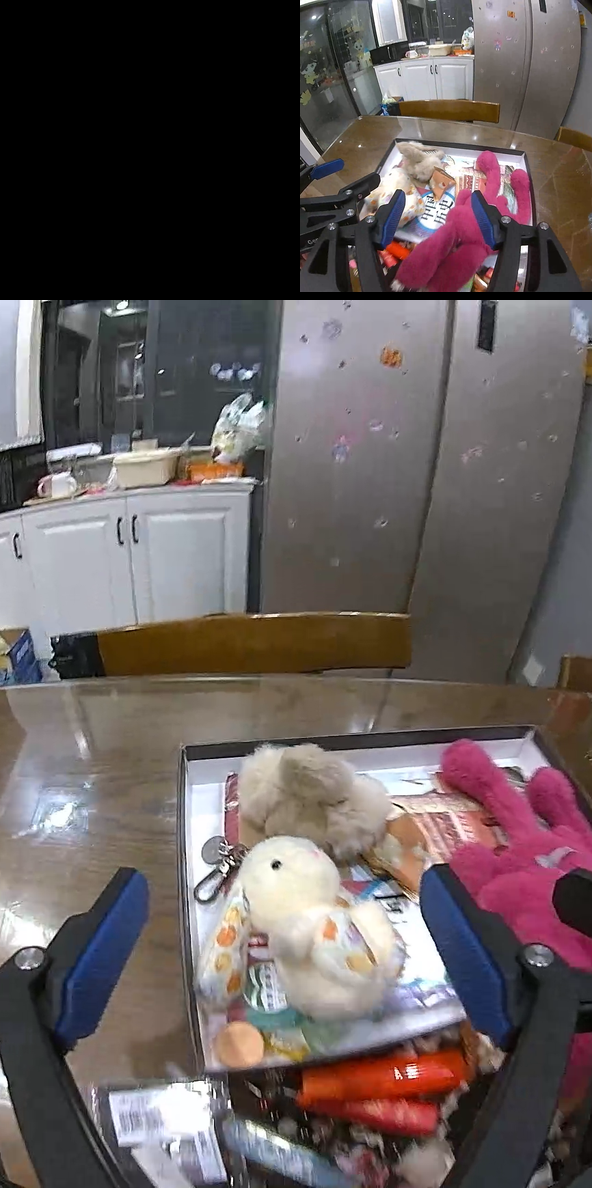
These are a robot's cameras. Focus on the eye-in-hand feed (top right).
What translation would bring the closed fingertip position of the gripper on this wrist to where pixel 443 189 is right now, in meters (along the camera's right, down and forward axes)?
(0.003, 0.030, 0.104)

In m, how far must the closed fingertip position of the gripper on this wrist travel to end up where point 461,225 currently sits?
0.059

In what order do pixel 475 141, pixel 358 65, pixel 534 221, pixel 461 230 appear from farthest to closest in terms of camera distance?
pixel 358 65 > pixel 475 141 > pixel 534 221 > pixel 461 230

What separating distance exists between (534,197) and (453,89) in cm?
155.0

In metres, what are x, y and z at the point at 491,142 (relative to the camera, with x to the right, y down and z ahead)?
(0.122, -0.011, 0.357)

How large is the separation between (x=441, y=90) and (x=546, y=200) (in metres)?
1.600

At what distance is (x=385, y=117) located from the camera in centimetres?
48.6

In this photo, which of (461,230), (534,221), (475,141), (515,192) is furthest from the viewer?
(475,141)

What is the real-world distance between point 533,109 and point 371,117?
1.198 m

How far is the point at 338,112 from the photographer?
51.71 inches

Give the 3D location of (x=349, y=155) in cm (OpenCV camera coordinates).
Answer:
(-30.0, 2.6, 35.2)

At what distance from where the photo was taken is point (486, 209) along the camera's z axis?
3.41 inches

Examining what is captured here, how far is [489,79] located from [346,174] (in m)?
1.106

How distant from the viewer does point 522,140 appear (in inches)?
14.16

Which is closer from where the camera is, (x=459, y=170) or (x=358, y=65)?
(x=459, y=170)

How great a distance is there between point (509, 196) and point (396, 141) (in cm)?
28.4

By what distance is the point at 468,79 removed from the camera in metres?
1.405

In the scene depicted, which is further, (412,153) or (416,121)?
(416,121)

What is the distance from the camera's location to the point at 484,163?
26.2cm

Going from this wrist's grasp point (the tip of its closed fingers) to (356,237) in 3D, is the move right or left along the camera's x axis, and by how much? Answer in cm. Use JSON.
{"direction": "left", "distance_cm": 4.1}

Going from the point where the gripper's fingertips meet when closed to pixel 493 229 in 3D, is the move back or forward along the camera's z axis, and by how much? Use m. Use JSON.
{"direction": "back", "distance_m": 0.058}

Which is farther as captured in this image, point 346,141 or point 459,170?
point 346,141

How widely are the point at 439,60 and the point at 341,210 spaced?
1607 mm

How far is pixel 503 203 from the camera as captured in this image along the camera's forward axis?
169mm

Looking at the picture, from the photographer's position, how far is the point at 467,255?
0.361 ft

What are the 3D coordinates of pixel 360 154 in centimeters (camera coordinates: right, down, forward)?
(-25.4, 2.2, 35.2)

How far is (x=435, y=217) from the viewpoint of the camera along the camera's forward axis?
0.215 meters
